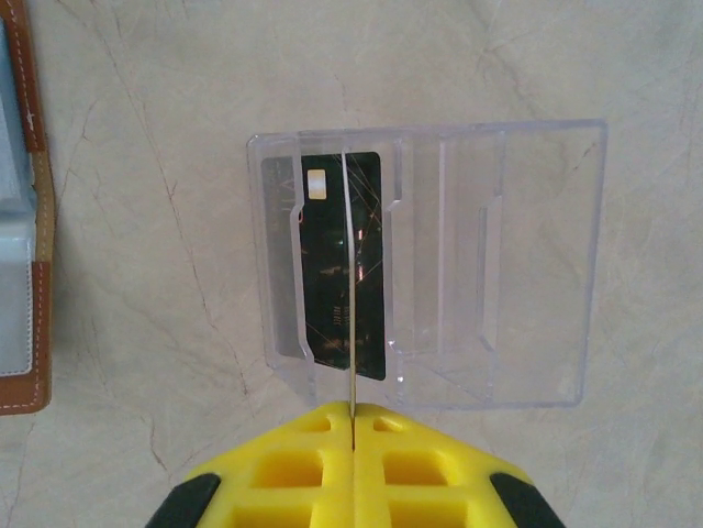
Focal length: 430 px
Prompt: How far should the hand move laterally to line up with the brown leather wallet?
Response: Left 12.3 cm.

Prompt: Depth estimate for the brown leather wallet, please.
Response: 16.2 cm.

